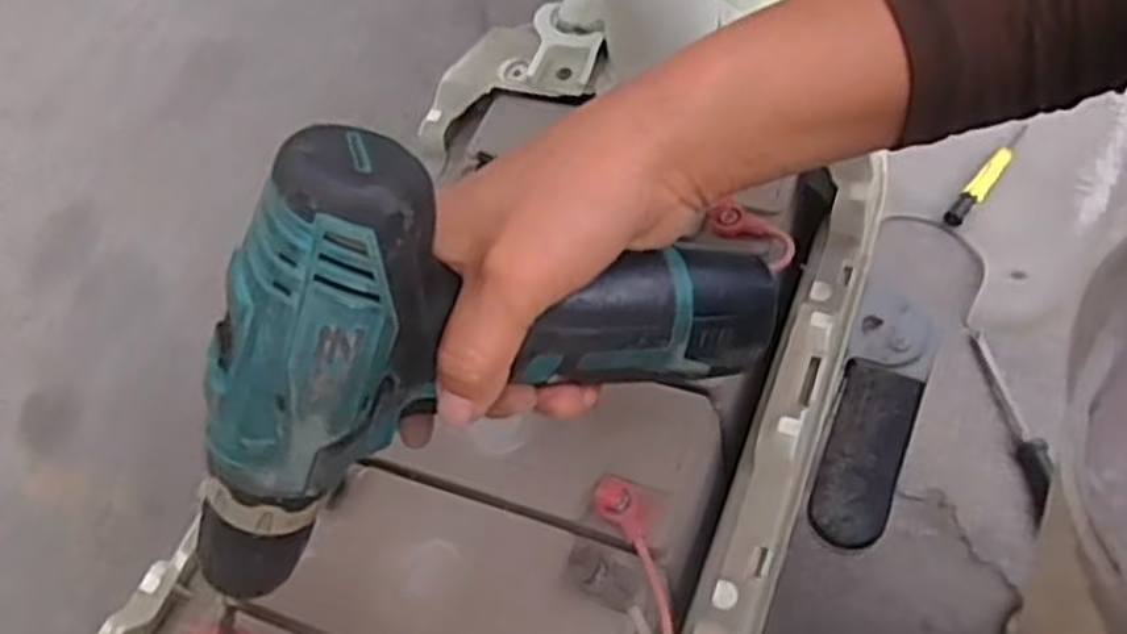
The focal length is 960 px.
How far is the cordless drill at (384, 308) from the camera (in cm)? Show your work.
Edges: (207, 348), (766, 348)
Real span ≈ 18.8 cm
Apparent span = 766 - 207 = 559 px
Distance = focal length · real span / apparent span = 960 · 18.8 / 559 = 32.3 cm
